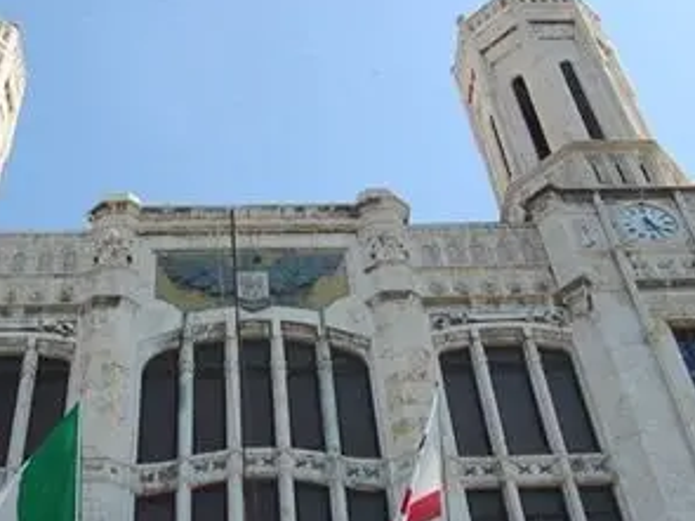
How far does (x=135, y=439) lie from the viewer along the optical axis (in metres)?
24.3

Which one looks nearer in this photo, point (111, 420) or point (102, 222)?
point (111, 420)

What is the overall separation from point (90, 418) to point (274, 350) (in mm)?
4833

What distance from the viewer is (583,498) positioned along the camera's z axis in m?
24.2

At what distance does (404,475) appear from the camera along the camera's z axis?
927 inches

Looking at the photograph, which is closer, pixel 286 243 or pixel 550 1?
pixel 286 243

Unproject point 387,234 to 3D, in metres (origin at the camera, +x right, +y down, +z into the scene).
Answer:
(1.06, -0.69, 29.17)

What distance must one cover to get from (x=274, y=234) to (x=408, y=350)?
18.6 ft

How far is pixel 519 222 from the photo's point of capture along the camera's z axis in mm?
31396

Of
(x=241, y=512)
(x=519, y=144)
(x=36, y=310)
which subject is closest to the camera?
(x=241, y=512)

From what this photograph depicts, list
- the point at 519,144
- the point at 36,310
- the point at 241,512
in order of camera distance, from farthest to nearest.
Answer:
the point at 519,144, the point at 36,310, the point at 241,512

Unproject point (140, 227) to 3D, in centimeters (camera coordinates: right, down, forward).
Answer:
(-567, -90, 2924)

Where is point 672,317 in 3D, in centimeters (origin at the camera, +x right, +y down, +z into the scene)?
(817, 144, 2783)

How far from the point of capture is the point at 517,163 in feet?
120

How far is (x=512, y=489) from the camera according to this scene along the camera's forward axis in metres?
24.0

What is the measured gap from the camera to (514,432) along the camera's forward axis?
25.7 meters

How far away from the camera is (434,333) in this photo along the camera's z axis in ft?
89.5

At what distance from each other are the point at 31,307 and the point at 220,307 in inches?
189

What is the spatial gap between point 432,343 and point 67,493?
11.0 metres

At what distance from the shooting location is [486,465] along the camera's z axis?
2450cm

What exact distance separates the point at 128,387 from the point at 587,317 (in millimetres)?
11615

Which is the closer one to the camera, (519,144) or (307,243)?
(307,243)

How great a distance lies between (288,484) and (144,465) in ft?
10.9
